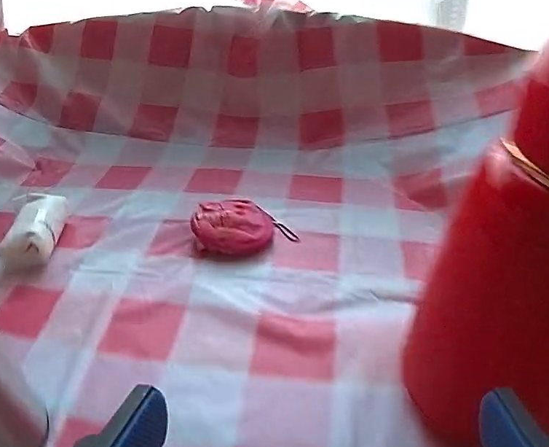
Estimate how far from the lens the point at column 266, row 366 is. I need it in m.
0.283
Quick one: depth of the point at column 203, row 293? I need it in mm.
342
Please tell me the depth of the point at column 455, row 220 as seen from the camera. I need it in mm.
211
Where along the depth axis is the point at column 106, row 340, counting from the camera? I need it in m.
0.301
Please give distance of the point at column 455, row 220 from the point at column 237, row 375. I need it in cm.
16.6
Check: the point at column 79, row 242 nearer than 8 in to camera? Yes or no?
no
